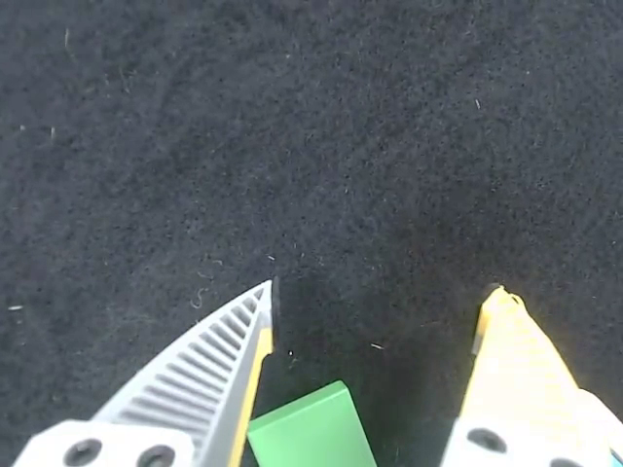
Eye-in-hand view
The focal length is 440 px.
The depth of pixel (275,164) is 14.8 cm.
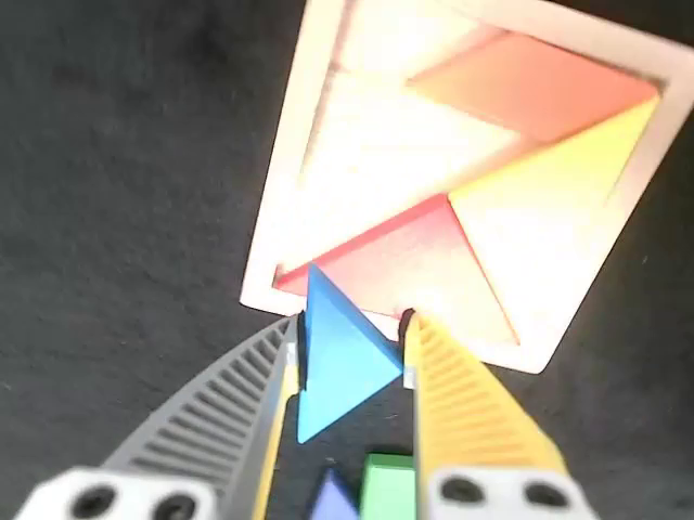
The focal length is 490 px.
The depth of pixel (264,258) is 17.7 cm.
